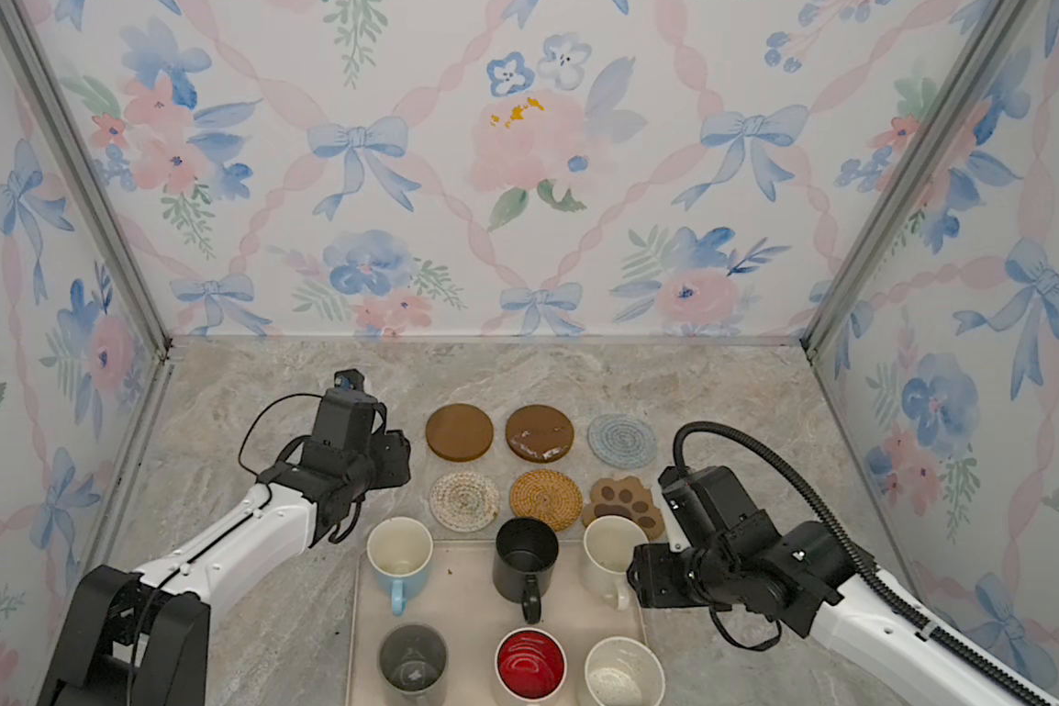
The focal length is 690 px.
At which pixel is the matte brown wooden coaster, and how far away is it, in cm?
(459, 432), 110.4 cm
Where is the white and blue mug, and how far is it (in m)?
(400, 549), 0.879 m
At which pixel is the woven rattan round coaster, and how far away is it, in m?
(551, 496), 1.027 m
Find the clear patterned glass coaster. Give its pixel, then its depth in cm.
(465, 500), 101.3 cm
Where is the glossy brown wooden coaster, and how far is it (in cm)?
(540, 434), 109.6 cm
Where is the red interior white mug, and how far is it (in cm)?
(531, 666), 85.2 cm
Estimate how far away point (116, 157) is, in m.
0.989
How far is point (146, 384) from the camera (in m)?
1.225
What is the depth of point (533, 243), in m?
1.117
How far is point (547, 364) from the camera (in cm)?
119.8
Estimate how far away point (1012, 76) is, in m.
0.835
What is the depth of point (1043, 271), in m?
0.791
